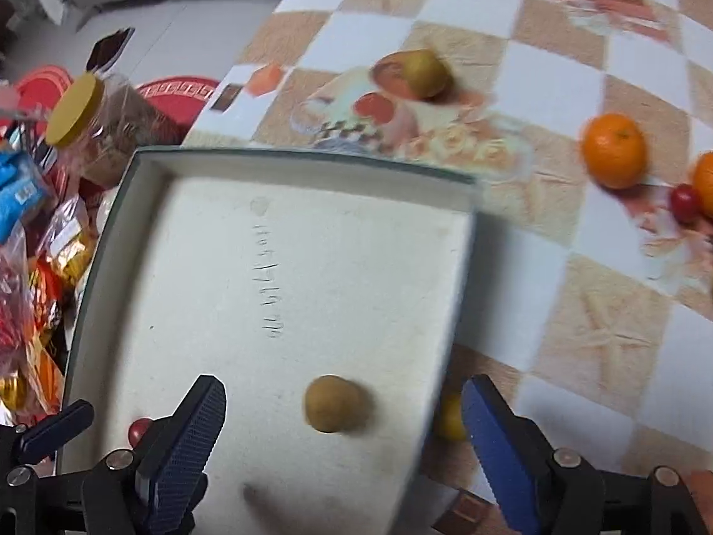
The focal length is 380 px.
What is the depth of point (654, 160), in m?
0.155
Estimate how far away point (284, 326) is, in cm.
19.3
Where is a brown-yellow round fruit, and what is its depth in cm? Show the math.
Pixel: (331, 404)
Edges: (336, 375), (336, 431)
Size in pixels = 431 - 375 = 56 px
True size ≈ 2.5 cm
Distance = focal length × true size / size in pixels = 380 × 2.5 / 56 = 17.0 cm
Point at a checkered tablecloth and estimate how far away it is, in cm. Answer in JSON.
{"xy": [557, 23], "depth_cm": 18.8}
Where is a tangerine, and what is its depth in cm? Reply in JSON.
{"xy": [615, 150], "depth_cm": 13.9}
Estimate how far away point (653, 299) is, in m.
0.145
